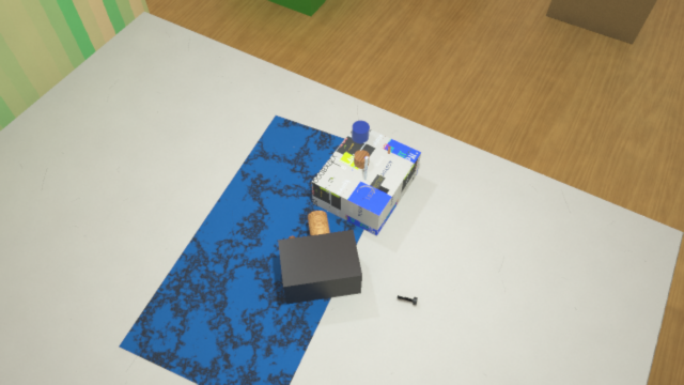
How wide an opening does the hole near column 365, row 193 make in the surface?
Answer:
28 mm
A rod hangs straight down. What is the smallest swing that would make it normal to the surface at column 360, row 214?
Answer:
90°
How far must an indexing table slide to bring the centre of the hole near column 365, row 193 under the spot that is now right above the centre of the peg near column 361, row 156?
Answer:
58 mm
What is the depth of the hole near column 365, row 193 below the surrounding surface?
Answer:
3 mm
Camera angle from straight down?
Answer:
35°
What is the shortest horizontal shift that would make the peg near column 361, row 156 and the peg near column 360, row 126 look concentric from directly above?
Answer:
53 mm
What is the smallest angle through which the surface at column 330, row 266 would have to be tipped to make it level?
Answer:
0°
